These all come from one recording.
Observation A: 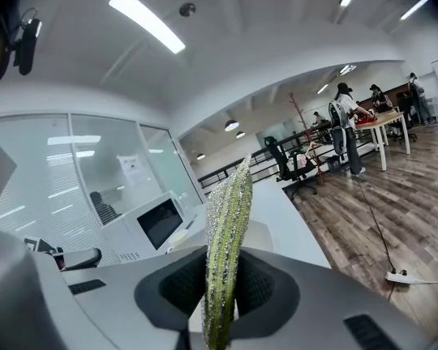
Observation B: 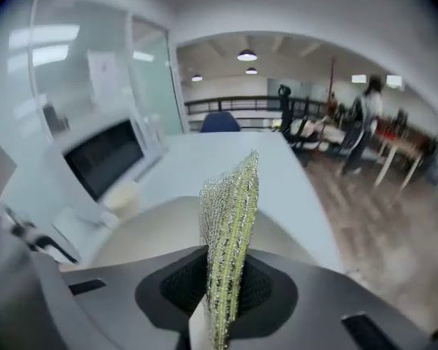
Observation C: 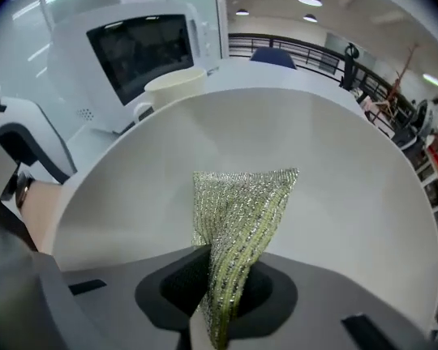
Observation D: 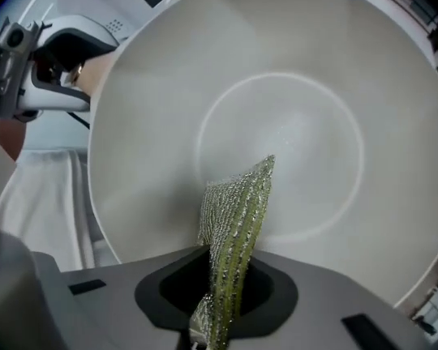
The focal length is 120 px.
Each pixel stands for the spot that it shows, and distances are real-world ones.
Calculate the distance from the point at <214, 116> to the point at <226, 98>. roughly 0.03 metres
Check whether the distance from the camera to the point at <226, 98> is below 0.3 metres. Yep.
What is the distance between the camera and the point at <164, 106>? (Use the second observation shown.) Depth: 1.71 metres.
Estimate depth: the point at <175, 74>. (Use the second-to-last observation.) It's about 0.15 metres away.
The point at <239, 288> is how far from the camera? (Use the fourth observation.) I'd say 0.06 metres.
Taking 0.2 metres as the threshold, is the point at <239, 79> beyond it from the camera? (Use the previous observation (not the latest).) Yep.
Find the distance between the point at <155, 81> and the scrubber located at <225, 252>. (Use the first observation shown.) They're about 3.30 metres apart.
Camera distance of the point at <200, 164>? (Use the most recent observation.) Depth: 0.14 metres.
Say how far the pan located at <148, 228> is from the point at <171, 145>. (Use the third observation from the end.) It's about 0.55 metres.
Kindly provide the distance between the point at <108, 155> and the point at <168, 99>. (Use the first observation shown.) That's roughly 2.18 metres.
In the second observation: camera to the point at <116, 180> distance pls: Estimated at 0.34 metres.
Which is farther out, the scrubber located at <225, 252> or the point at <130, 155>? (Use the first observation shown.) That would be the point at <130, 155>.
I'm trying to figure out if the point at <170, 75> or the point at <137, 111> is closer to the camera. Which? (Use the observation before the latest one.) Should be the point at <137, 111>.
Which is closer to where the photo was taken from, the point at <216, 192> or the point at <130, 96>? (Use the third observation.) The point at <216, 192> is the nearer one.
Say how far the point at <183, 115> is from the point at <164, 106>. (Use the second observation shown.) They're about 0.53 metres apart.
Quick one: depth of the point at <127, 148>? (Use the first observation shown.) Looks like 1.46 metres.
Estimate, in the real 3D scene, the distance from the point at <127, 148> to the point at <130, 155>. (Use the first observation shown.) The distance is about 0.11 metres.
